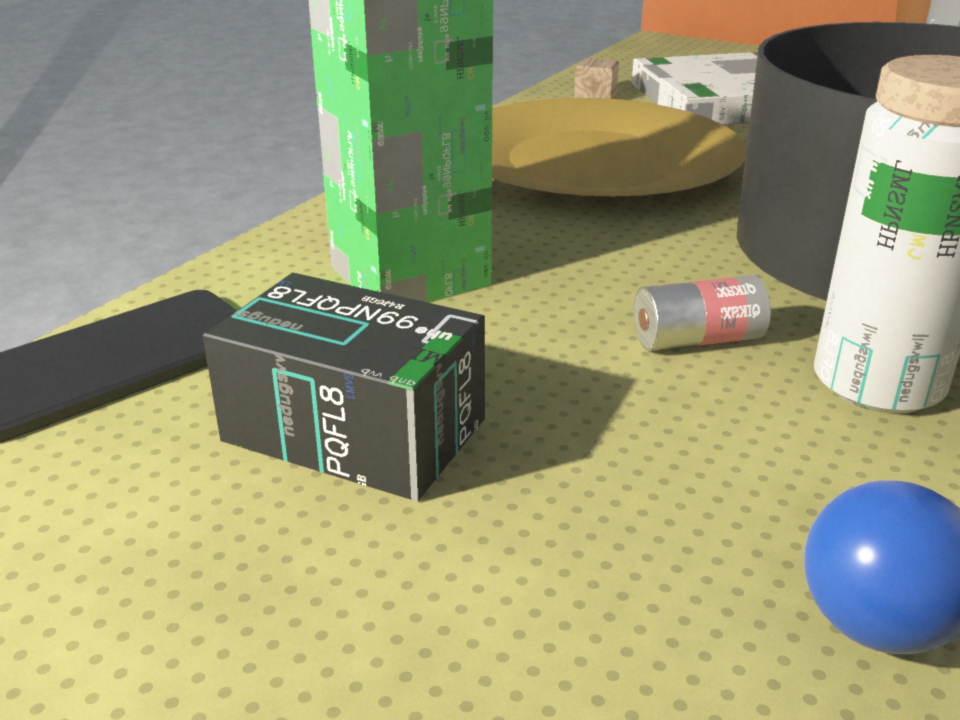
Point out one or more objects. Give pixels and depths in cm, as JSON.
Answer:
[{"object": "plate", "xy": [609, 147], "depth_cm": 76.0}, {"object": "battery", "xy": [701, 312], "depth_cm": 48.6}]

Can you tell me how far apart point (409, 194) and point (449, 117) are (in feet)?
0.145

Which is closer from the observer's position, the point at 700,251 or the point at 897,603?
the point at 897,603

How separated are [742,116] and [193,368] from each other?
0.537m

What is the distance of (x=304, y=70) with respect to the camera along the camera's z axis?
3799mm

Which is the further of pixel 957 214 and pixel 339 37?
pixel 339 37

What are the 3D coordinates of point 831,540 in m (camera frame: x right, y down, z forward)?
(0.114, 0.058, 0.317)

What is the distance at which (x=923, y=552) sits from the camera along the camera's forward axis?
300mm

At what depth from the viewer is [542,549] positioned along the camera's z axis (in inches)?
14.78

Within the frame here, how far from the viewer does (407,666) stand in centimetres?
32.6

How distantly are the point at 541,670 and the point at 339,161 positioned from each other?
0.308 m

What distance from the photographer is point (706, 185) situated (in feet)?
2.305

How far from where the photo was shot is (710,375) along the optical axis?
1.584 ft

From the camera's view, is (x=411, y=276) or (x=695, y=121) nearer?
(x=411, y=276)

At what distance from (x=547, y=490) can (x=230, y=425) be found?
140 mm

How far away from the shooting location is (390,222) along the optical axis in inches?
20.13

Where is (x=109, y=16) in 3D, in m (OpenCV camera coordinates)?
(-1.748, -1.620, 4.617)

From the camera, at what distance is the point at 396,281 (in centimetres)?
53.0
